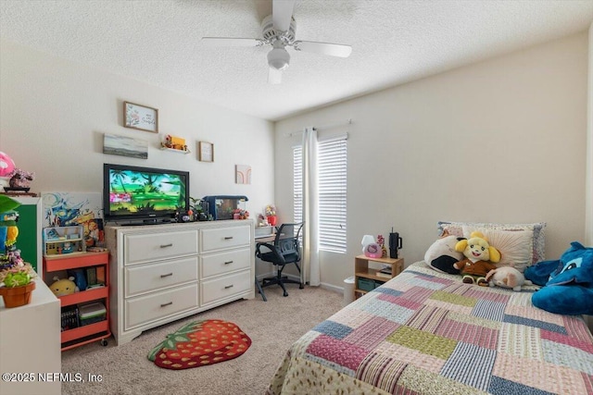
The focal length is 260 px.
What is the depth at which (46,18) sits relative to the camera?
1.91 m

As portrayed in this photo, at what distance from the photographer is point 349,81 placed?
2973 millimetres

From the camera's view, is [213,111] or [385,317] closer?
[385,317]

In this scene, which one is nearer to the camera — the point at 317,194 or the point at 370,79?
the point at 370,79

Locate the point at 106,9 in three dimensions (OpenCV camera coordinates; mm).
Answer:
(-1310, -1294, 1811)

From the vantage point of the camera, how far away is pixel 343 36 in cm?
214

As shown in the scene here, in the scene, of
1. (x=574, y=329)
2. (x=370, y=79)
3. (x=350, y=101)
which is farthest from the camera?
(x=350, y=101)

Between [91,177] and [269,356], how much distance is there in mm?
2412

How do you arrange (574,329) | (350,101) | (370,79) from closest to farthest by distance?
(574,329)
(370,79)
(350,101)

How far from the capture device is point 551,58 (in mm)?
2229

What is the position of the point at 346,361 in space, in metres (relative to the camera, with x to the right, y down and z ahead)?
(0.20, 0.66, 1.06)

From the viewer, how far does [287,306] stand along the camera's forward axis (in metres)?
3.13

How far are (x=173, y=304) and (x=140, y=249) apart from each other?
67 cm

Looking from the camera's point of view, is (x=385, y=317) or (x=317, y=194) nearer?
(x=385, y=317)

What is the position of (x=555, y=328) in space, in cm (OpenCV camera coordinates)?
(126, 64, 128)

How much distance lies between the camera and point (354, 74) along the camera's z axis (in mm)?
2793

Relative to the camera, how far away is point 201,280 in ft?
9.46

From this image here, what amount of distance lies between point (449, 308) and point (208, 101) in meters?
3.47

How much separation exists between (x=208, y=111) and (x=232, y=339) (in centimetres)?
280

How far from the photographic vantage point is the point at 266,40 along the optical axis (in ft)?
6.53

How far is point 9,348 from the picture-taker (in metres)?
0.75

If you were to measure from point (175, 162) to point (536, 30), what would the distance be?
370 cm

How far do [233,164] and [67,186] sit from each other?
189 cm
